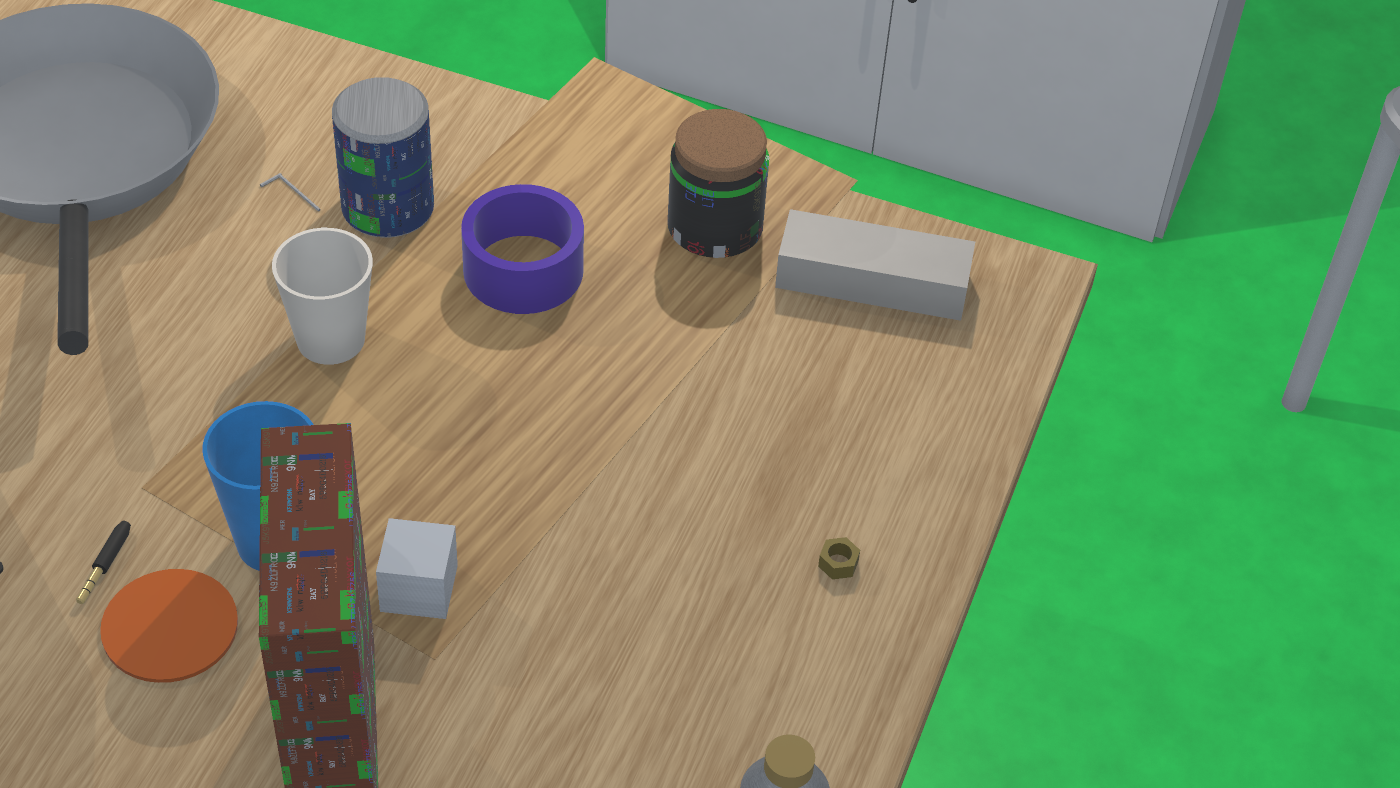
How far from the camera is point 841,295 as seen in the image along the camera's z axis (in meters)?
1.817

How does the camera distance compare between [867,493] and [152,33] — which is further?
[152,33]

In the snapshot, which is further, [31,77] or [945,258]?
[31,77]

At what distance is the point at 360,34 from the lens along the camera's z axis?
301.6cm

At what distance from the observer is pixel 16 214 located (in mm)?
1826

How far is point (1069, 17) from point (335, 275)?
1.173m

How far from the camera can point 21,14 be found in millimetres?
1930

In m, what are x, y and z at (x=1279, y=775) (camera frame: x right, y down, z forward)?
(0.584, 0.385, 2.339)

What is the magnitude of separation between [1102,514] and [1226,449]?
0.181m

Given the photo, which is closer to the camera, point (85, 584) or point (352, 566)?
point (352, 566)

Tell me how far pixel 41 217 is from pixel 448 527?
470mm

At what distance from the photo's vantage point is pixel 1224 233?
2.846m

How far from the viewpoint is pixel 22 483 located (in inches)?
65.58

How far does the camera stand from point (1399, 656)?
2.442 meters

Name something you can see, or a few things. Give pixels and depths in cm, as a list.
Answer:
- block (874, 264): 179.5 cm
- coaster (169, 625): 158.6 cm

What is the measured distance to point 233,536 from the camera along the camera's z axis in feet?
5.275

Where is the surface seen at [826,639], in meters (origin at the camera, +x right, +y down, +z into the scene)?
(0.088, 0.170, 1.608)

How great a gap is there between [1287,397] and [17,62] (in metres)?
1.460
